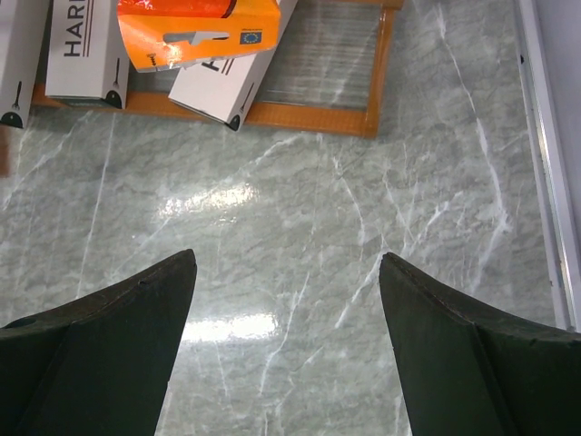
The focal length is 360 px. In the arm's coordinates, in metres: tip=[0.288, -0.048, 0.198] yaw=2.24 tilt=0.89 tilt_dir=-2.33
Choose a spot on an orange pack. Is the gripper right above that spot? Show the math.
Orange pack: at (168, 34)
Where the gripper would land: (328, 237)
Gap right in the picture ~ -0.053 m
Gap up in the picture ~ 0.098 m
Picture right, in the arm's axes = (cos(yaw), sin(yaw)) = (cos(2.24), sin(2.24)) = (-0.620, 0.784)
Picture up, in the arm's axes = (-sin(yaw), cos(yaw)) = (-0.784, -0.620)
Move = gap right * picture right + gap up * picture up = -0.053 * (-0.620, 0.784) + 0.098 * (-0.784, -0.620) = (-0.044, -0.102) m
Target = tip + move = (0.288, -0.048) + (-0.044, -0.102) = (0.244, -0.150) m
Distance to move = sqrt((-0.044)**2 + (-0.102)**2) = 0.111 m
Lined up (within 0.02 m)? 0.111 >= 0.02, so no
